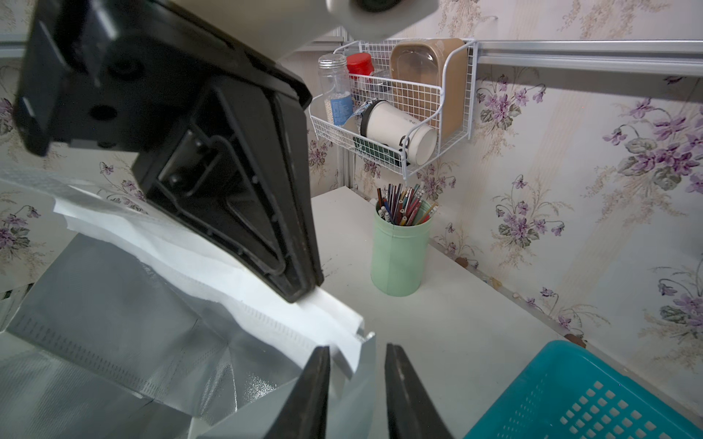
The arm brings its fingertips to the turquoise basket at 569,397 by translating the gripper 262 millimeters right, 229 millimeters down and 117 millimeters forward.
